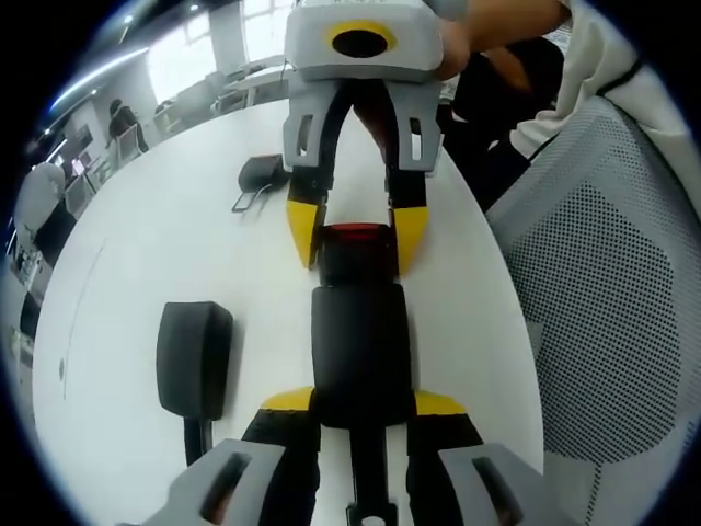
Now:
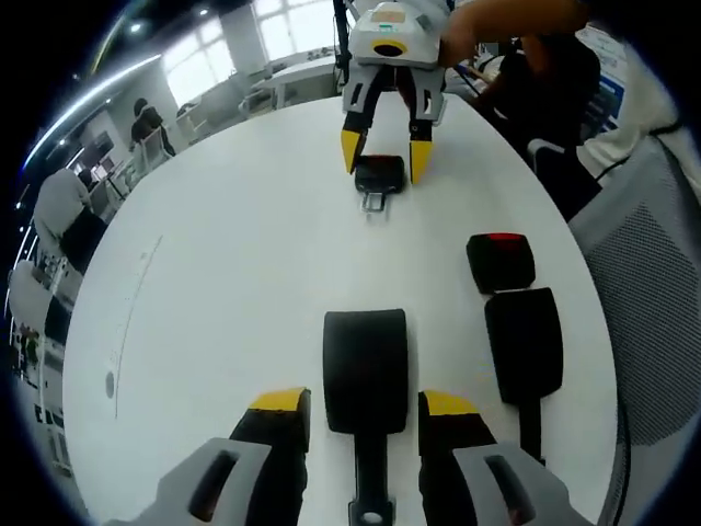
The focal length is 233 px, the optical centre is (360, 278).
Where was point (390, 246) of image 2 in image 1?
[251, 236]
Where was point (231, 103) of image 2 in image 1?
[206, 103]
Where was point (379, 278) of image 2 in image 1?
[231, 267]
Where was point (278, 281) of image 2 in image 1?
[163, 269]
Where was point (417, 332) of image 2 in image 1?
[249, 320]
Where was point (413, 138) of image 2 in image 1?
moved
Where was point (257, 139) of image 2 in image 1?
[197, 142]
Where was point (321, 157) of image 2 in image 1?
[234, 157]
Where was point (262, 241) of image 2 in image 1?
[163, 235]
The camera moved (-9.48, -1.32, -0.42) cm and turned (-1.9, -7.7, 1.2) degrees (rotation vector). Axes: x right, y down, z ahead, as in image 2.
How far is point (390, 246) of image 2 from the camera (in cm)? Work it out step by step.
In image 1: (251, 236)
Lens distortion: too large to triangulate
Depth by eye ≈ 19.6 cm
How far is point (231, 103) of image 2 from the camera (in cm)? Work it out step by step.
In image 1: (206, 103)
Lens distortion: too large to triangulate
Depth by eye ≈ 186.4 cm
